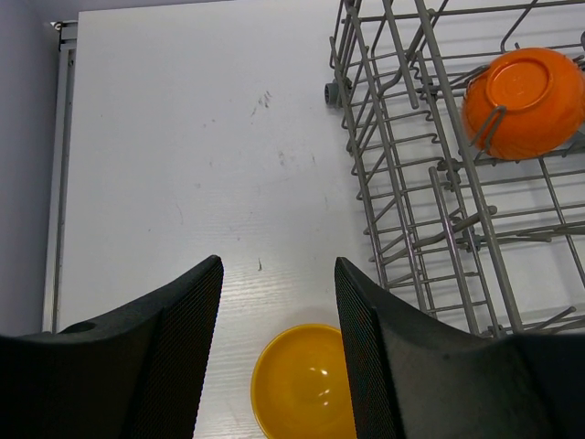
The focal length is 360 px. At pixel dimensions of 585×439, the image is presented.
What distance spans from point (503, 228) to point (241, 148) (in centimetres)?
32.1

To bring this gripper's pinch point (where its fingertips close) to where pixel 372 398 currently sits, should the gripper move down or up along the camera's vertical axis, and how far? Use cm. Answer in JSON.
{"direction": "down", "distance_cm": 2.3}

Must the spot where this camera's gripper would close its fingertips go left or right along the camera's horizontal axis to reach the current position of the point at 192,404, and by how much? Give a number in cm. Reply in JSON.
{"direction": "left", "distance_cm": 2.5}

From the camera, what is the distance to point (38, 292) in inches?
15.88

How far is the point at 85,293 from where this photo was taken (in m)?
0.386

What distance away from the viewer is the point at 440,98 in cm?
44.3

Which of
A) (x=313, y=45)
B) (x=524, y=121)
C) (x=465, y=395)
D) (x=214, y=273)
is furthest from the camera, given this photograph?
(x=313, y=45)

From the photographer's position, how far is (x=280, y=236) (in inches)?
16.08

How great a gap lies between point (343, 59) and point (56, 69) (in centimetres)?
39.6

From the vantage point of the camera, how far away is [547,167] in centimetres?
42.8

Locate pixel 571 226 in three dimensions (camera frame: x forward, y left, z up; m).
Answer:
(0.399, -0.316, -0.005)

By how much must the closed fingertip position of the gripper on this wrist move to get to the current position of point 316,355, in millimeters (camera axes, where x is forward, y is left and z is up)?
(208, -32, -116)

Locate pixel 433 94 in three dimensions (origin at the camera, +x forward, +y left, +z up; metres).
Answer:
(0.436, -0.175, 0.156)

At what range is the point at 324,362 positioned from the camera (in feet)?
1.169

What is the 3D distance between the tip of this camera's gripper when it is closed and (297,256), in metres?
0.254

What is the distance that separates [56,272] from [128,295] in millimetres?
92

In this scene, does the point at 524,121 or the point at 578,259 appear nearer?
the point at 524,121

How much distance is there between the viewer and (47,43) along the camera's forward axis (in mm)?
480

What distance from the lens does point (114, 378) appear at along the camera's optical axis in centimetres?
6.2

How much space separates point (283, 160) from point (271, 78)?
11.9 centimetres

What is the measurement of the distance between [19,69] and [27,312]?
28.6 centimetres

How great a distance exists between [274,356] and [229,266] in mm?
109

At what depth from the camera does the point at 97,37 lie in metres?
0.478

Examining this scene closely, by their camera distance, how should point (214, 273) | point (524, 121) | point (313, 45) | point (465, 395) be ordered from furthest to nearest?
1. point (313, 45)
2. point (524, 121)
3. point (214, 273)
4. point (465, 395)

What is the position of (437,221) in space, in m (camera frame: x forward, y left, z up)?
(0.403, -0.165, 0.000)

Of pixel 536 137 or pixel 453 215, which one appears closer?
pixel 536 137

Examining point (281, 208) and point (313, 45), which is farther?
point (313, 45)
